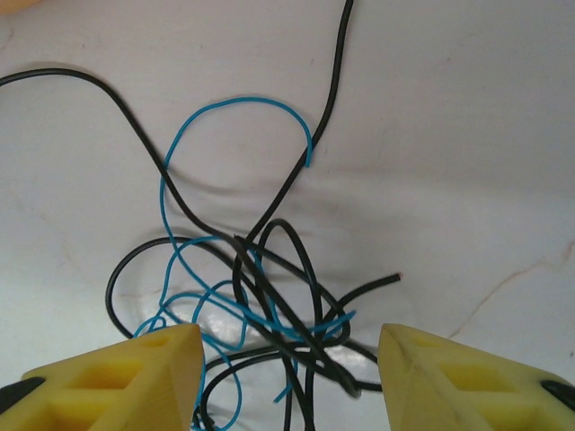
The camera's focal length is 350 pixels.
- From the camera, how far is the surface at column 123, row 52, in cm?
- Estimated at 17.2 centimetres.
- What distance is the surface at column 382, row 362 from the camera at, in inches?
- Close to 3.5 inches.
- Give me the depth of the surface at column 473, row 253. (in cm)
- Approximately 15.3 centimetres.
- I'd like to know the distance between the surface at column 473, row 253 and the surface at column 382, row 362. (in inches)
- Just about 3.5 inches.
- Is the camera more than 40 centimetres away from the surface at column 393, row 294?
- no
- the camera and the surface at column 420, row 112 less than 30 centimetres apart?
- yes
